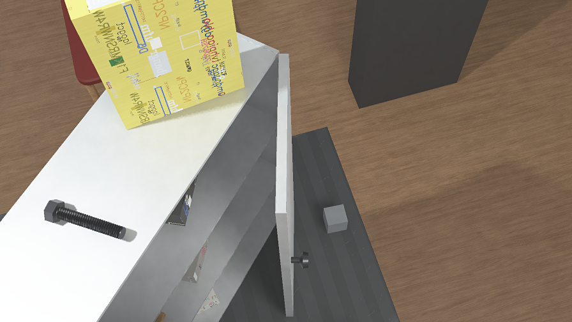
<question>Estimate the distance from the camera to the block at [335, 218].</question>
<answer>1.29 m or so.</answer>
<question>If you measured straight from the bolt at [80, 219] to the block at [335, 218] with a ruler, what would you get?</question>
<answer>It's about 0.65 m.</answer>
<question>Along the viewing direction, how far away is pixel [239, 262]?</question>
<answer>Roughly 1.29 m from the viewpoint.</answer>
